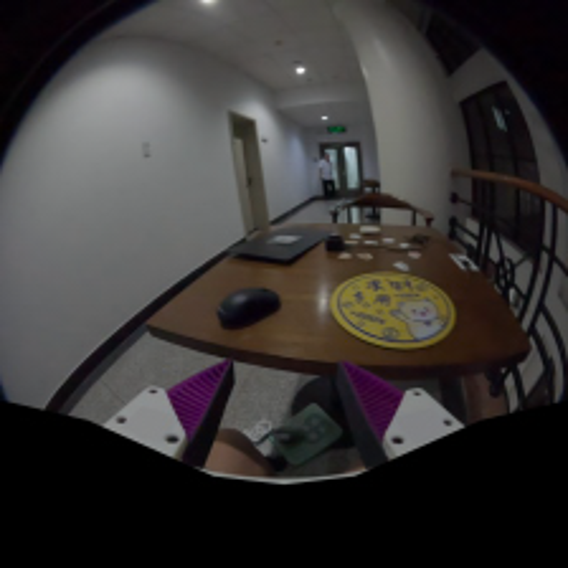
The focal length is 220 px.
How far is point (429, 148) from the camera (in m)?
0.925
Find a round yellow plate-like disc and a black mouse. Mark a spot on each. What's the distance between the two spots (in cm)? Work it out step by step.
Round yellow plate-like disc: pixel (394, 310), depth ≈ 25.5 cm
Black mouse: pixel (247, 305), depth ≈ 27.1 cm
Gap across the image ≈ 18.5 cm
Depth gap = 27.1 - 25.5 = 1.6 cm
Distance = √(gap across the image² + depth gap²) = √(18.5² + 1.6²) = 18.6 cm
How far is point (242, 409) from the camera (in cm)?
72.5
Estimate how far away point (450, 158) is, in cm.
88.9
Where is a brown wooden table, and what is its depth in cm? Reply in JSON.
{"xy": [292, 325], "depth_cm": 26.2}
